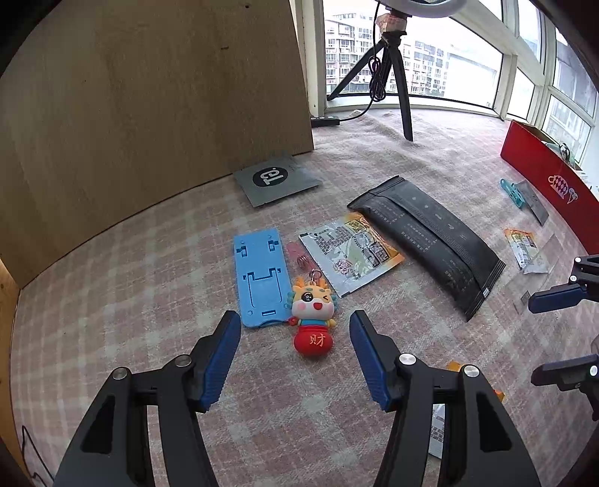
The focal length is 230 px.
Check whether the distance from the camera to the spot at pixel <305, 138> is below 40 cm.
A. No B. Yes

B

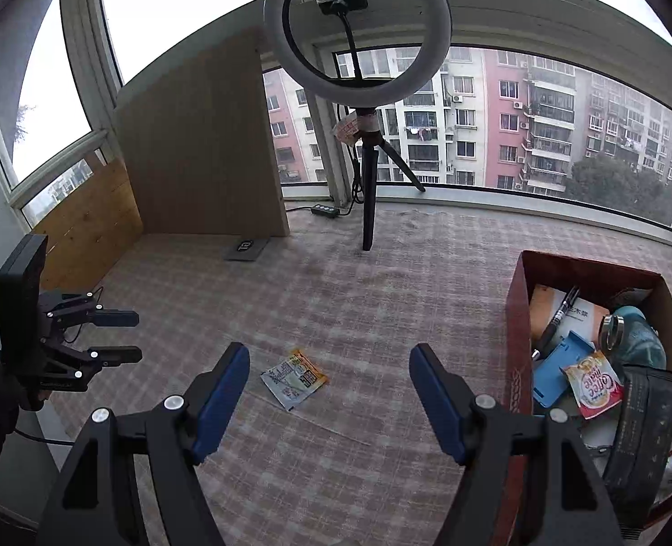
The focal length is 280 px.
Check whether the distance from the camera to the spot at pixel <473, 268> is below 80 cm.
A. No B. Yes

B

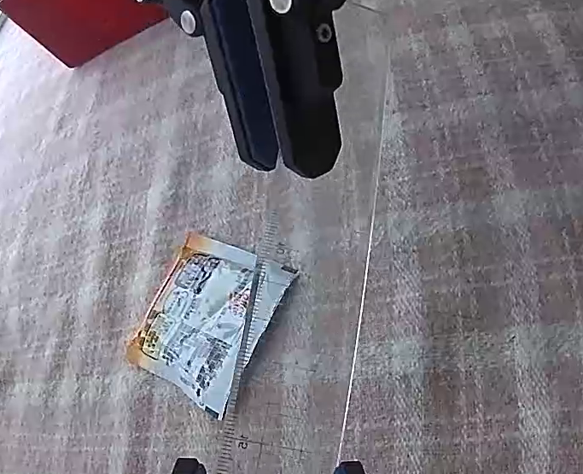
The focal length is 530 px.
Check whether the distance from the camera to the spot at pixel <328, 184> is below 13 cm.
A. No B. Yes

A

